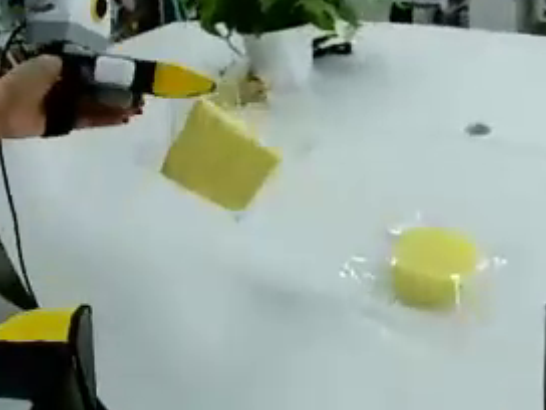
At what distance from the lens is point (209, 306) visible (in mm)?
424

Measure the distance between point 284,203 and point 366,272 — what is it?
16.3 centimetres

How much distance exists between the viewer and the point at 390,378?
0.317 m

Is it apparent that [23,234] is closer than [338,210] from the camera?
No

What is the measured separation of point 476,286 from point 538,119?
0.378 m

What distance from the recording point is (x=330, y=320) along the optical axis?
38.1cm

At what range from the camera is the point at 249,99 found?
830 millimetres

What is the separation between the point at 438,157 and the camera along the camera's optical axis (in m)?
0.557

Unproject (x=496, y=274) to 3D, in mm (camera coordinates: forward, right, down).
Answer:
(371, 214, 76)

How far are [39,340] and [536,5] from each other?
352.0cm

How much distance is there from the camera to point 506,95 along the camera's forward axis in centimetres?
66.5

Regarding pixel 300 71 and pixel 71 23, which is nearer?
pixel 71 23

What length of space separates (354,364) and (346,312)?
0.060 meters

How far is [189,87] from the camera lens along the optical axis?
34.0cm

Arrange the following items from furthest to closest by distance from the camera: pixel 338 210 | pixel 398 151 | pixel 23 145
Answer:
1. pixel 23 145
2. pixel 398 151
3. pixel 338 210

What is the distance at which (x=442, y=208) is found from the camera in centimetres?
47.2

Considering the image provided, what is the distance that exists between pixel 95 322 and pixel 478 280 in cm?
39.6

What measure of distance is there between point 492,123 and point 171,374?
57.0 cm

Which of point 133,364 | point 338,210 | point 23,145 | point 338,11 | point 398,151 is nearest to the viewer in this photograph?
point 133,364

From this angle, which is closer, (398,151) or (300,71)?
(398,151)

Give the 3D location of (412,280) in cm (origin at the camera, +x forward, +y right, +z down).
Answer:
(36.2, 12.2, 7.1)

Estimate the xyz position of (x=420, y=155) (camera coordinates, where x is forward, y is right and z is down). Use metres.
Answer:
(0.570, 0.207, -0.066)

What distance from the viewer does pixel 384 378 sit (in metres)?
0.319
